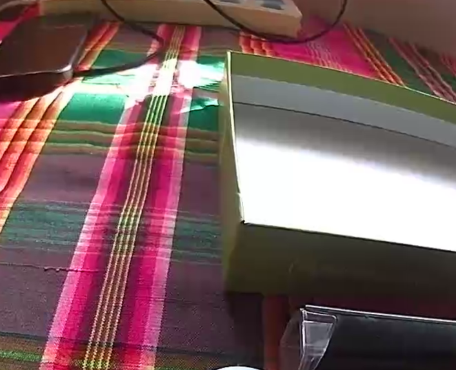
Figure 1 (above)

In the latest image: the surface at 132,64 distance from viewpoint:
30.1 cm
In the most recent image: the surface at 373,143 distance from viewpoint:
25.9 cm
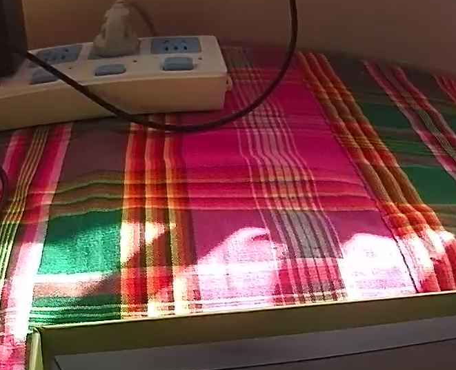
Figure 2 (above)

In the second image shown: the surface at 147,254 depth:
16.8 cm
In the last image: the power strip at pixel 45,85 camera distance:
23.9 cm
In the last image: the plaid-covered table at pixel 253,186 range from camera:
21.3 cm
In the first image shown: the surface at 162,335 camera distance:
13.8 cm
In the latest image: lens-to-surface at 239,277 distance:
16.5 cm
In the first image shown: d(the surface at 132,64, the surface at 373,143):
17.6 cm
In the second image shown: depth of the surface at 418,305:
12.4 cm
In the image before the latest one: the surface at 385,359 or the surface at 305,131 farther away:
The surface at 305,131
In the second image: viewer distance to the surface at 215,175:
21.6 cm
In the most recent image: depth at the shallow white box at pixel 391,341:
13.7 cm
